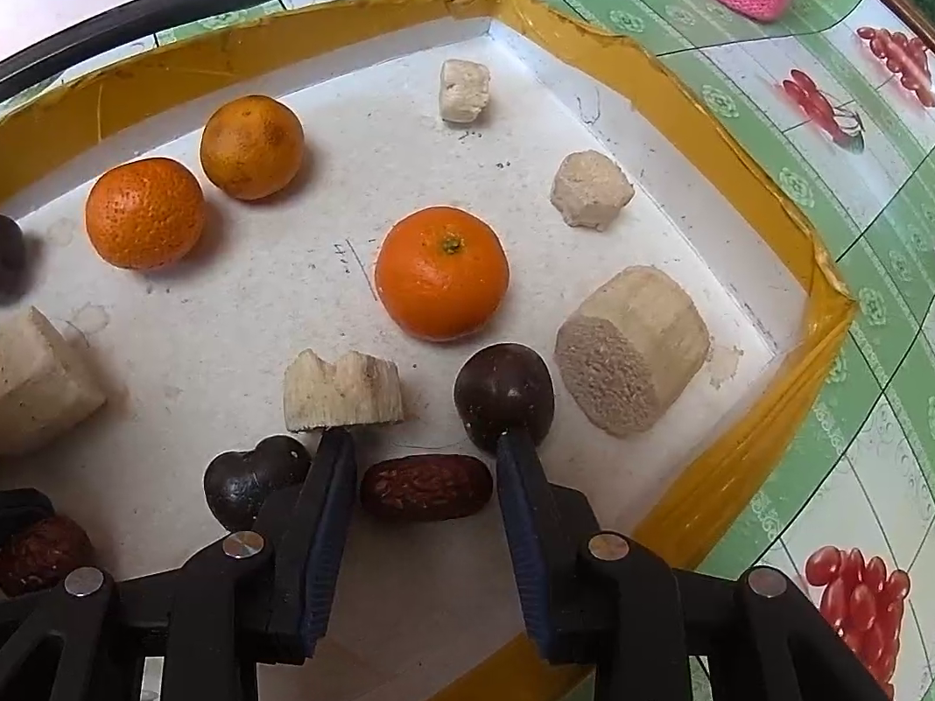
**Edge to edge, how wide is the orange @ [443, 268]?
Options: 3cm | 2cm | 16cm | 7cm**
3cm

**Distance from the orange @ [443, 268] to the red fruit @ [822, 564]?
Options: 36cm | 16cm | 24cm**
16cm

